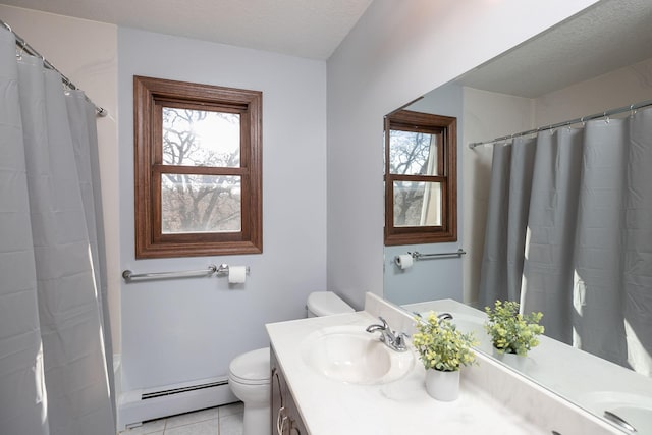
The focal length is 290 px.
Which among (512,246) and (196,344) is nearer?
(512,246)

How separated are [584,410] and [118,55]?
2.52 meters

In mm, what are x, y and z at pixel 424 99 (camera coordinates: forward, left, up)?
(1145, -389, 467)

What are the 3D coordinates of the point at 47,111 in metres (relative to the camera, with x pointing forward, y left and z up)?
(1.16, 1.11, 0.42)

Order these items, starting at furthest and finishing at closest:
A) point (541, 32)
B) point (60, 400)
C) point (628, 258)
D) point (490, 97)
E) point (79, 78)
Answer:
point (79, 78) > point (60, 400) > point (490, 97) > point (541, 32) > point (628, 258)

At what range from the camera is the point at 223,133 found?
6.57 feet

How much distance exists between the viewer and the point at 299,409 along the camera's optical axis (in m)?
0.78

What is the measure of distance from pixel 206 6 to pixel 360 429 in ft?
6.48

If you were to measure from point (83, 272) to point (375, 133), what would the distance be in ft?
4.78

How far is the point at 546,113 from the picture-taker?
730mm

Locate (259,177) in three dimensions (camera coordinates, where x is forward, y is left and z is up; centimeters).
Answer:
(198, 46, 27)

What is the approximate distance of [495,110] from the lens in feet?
2.86

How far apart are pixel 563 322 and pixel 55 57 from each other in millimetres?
2584

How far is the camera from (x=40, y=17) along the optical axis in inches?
63.6

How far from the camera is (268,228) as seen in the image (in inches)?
80.0

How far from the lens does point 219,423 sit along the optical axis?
1.77 meters

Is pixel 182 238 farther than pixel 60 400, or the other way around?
pixel 182 238

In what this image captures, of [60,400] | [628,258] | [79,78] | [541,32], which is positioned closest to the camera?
[628,258]

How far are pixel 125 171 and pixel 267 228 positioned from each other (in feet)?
3.03

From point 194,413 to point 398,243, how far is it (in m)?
1.71

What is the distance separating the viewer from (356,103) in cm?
170

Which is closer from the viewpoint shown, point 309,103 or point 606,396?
point 606,396

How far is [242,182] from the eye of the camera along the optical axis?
2027 mm
